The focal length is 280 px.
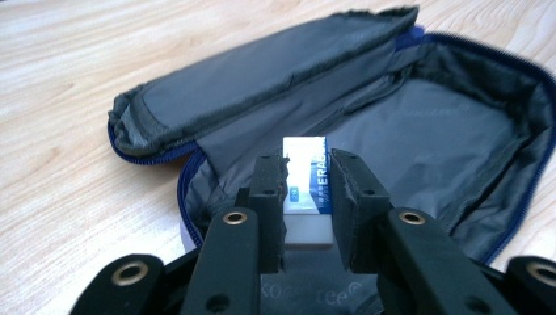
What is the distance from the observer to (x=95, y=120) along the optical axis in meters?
0.203

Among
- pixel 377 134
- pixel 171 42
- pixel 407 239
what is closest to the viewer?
pixel 407 239

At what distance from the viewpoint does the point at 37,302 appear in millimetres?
135

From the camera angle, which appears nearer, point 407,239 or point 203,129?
point 407,239

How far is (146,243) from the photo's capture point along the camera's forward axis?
152 mm

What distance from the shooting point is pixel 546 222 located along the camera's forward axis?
16.1 cm

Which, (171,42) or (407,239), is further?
(171,42)

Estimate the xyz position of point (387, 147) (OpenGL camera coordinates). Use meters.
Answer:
(0.070, 0.006, -0.180)

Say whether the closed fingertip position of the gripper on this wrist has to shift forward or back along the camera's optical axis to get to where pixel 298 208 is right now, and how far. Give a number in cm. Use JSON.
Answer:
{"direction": "back", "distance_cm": 1.9}

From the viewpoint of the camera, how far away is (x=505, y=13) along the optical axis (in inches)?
11.56

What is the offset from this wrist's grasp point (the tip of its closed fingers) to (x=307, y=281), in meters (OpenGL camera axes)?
(0.004, -0.055, -0.027)

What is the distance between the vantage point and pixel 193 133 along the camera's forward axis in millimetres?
142

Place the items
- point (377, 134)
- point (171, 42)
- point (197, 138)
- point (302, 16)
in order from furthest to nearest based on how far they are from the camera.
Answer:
1. point (302, 16)
2. point (171, 42)
3. point (377, 134)
4. point (197, 138)

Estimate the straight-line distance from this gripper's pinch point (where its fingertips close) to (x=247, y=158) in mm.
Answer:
60

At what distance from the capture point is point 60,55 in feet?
0.803

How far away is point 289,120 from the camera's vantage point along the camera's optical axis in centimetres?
17.2

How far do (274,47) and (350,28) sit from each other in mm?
56

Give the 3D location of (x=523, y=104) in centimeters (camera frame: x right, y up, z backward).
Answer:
(15.2, 3.2, -17.3)

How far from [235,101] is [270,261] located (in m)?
0.094

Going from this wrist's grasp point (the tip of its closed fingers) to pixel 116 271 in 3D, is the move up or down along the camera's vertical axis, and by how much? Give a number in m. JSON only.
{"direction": "down", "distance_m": 0.017}

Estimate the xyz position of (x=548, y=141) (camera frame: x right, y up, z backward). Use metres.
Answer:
(0.134, 0.008, -0.139)

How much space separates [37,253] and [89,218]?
2.8 cm

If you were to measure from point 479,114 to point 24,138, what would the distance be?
307 mm

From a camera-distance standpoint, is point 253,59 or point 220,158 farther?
point 253,59

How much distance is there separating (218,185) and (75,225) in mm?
83

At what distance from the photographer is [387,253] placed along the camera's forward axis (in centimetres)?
6.9

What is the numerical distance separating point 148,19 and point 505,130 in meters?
0.314
